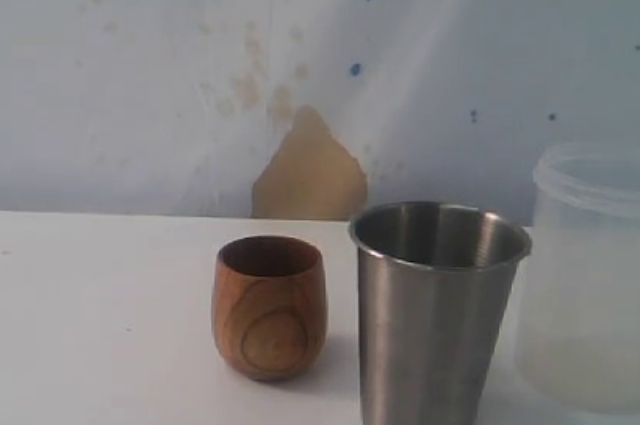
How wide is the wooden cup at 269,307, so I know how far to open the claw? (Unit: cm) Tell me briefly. roughly 7.1cm
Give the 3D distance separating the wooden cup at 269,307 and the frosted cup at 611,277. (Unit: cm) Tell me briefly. approx 18.9cm
